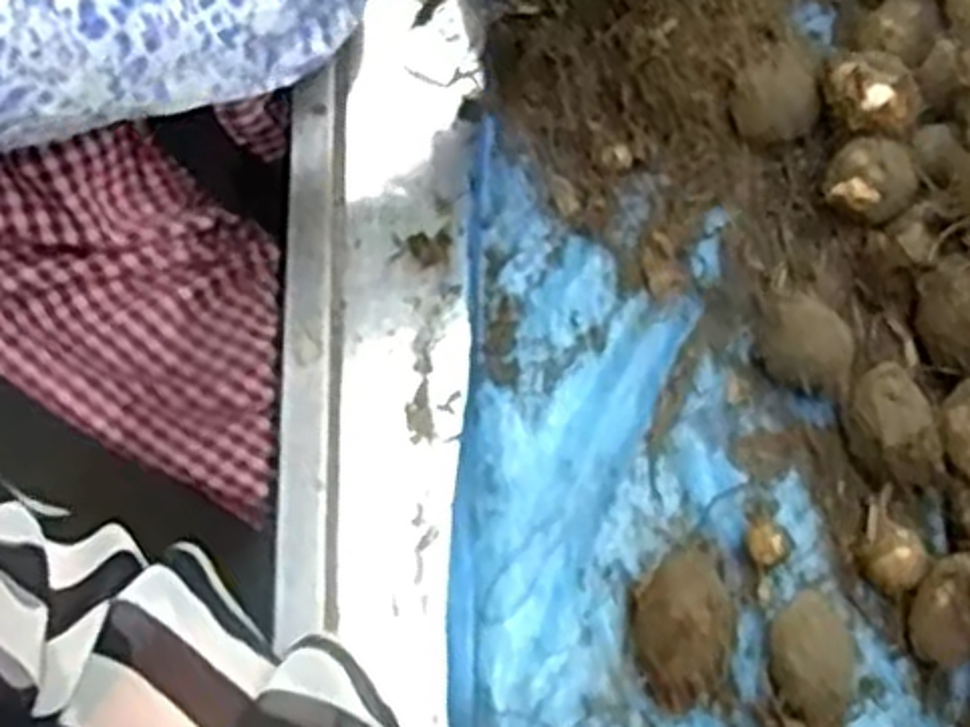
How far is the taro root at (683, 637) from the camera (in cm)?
52.9
